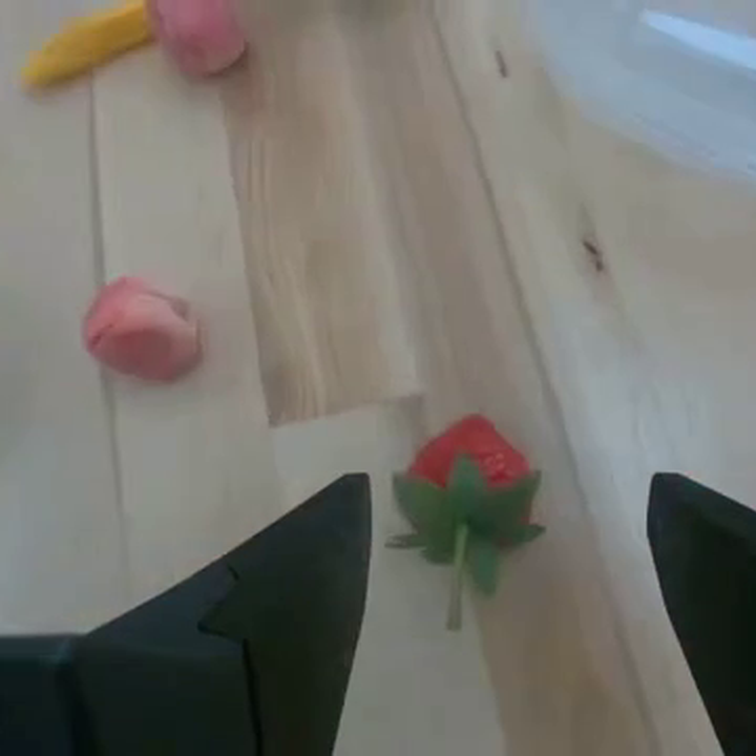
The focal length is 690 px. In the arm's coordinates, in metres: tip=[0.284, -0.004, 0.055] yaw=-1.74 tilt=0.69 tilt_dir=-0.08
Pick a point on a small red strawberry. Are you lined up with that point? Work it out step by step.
Small red strawberry: pixel (467, 490)
Going straight down, the gripper lands at: (511, 535)
Offset right in the picture ≈ -0.010 m
Offset up in the picture ≈ 0.009 m
Picture right, in the arm's axes = (cos(yaw), sin(yaw)) = (cos(-1.74), sin(-1.74)) = (-0.168, -0.986)
Picture up, in the arm's axes = (-sin(yaw), cos(yaw)) = (0.986, -0.168)
Move = offset right · picture right + offset up · picture up = -0.010 · (-0.168, -0.986) + 0.009 · (0.986, -0.168) = (0.011, 0.008) m
Goal = tip + move = (0.284, -0.004) + (0.011, 0.008) = (0.295, 0.004) m
Length of the move = √(0.011² + 0.008²) = 0.014 m
Lined up (within 0.02 m)? 0.014 < 0.02, so yes
